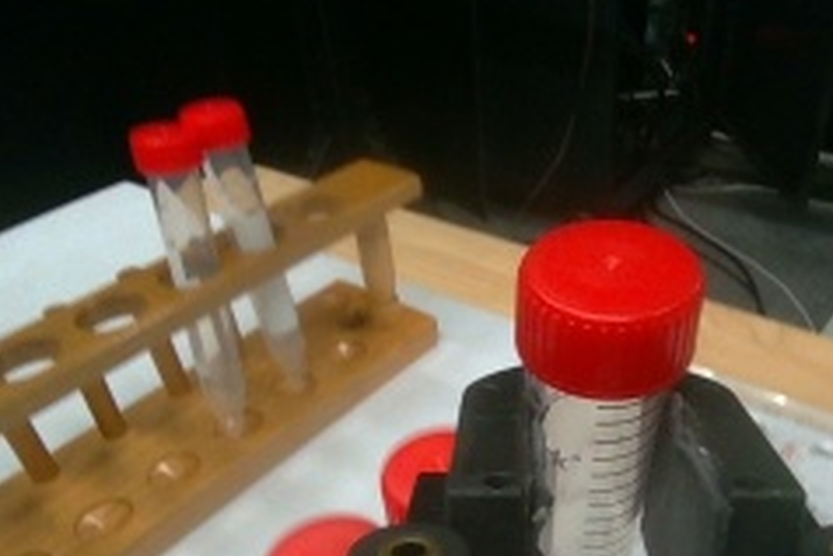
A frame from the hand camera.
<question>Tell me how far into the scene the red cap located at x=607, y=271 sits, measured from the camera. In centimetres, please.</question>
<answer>Approximately 7 cm</answer>
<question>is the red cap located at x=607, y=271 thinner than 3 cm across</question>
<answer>Yes</answer>
